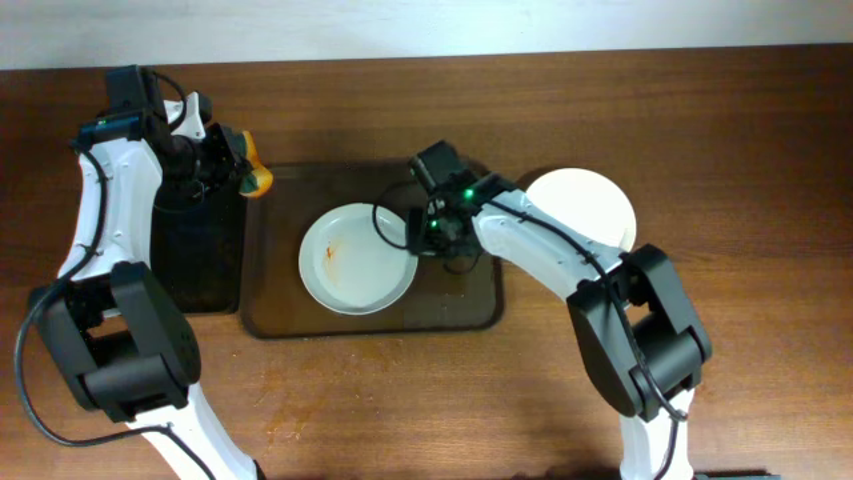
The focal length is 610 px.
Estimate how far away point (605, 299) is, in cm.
49.5
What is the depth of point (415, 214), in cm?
84.0
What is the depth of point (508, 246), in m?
0.63
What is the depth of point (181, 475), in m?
0.61
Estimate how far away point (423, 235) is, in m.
0.84
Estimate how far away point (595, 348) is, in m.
0.51
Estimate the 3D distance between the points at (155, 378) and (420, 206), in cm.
43.2
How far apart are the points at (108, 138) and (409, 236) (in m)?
0.38
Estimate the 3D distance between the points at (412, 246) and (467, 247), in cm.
8.1
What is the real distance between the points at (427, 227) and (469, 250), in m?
0.07
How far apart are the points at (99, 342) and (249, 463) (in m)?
0.25
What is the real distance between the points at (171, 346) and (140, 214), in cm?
14.0
